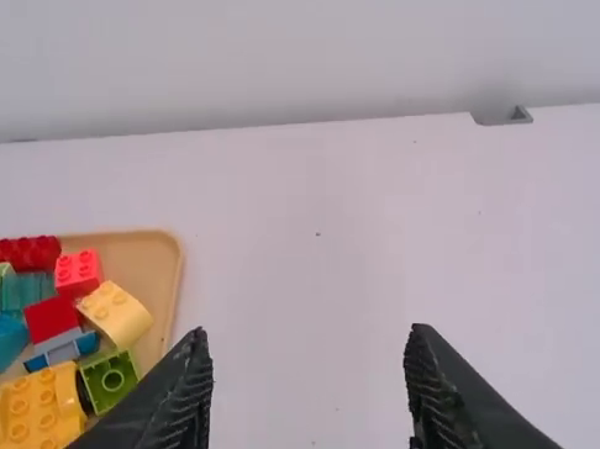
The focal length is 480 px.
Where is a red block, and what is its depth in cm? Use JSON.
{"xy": [79, 270], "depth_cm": 38.5}
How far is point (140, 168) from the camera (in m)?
0.518
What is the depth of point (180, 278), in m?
0.403
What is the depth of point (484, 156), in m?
0.510
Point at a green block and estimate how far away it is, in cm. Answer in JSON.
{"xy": [109, 375], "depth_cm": 31.6}
